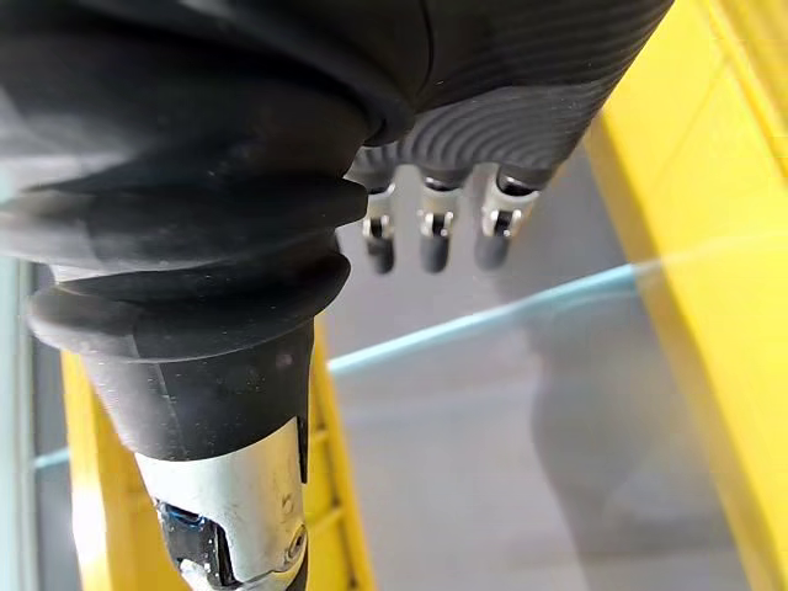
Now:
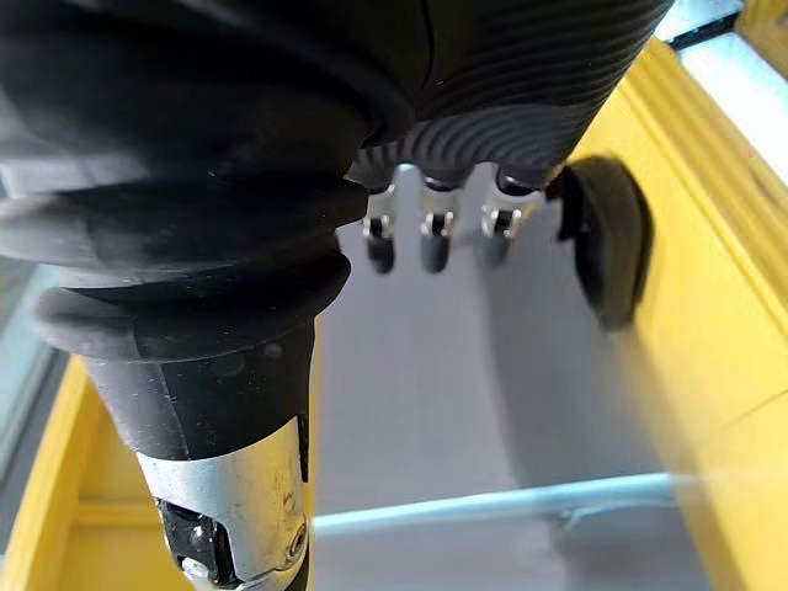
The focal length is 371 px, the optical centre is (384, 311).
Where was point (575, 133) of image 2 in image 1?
on the gripper
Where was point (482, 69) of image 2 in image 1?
on the gripper
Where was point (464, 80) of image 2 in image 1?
on the gripper
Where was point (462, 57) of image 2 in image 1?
on the gripper
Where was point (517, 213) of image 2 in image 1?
on the gripper
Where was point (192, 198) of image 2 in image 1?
on the gripper
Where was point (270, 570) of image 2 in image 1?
on the gripper
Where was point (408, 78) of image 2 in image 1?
on the gripper
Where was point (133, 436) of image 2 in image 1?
on the gripper
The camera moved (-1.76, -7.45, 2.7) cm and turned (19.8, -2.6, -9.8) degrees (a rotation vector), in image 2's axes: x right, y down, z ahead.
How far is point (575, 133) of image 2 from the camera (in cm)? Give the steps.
In image 1: it moves with the camera, so can't triangulate
Depth ≈ 10.2 cm
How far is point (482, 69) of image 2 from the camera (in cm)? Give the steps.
In image 1: it moves with the camera, so can't triangulate
Depth ≈ 7.2 cm
